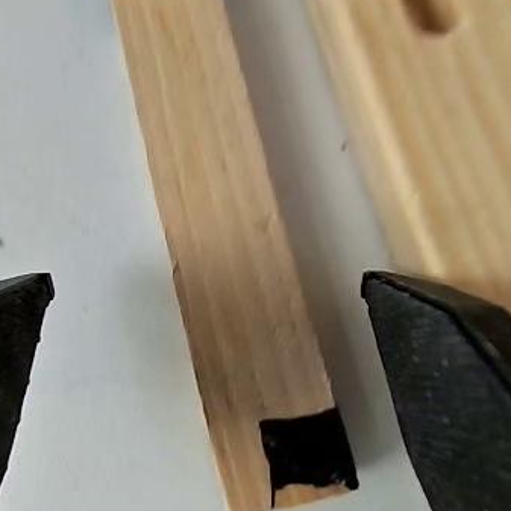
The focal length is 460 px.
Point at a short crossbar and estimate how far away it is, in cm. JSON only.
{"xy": [166, 90], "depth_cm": 10.7}
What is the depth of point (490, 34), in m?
0.095
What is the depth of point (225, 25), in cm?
10.8
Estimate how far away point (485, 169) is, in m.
0.092
